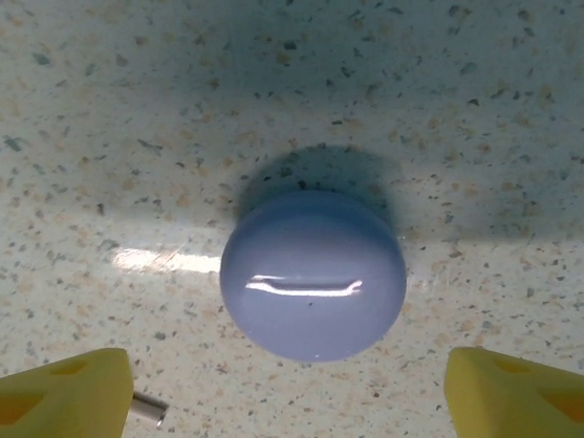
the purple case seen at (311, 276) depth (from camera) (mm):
101
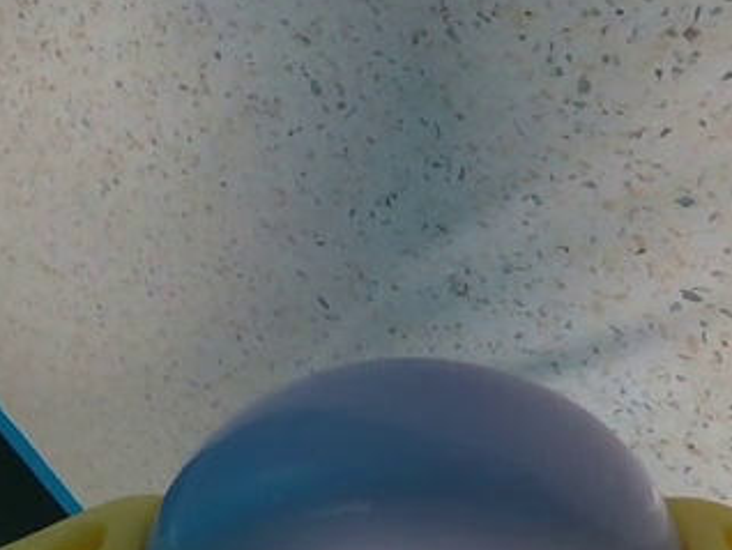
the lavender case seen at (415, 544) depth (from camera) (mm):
72
